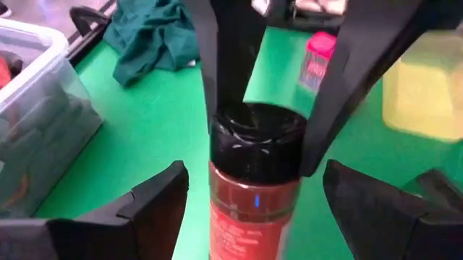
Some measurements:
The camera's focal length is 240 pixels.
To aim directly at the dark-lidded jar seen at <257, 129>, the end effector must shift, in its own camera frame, up.
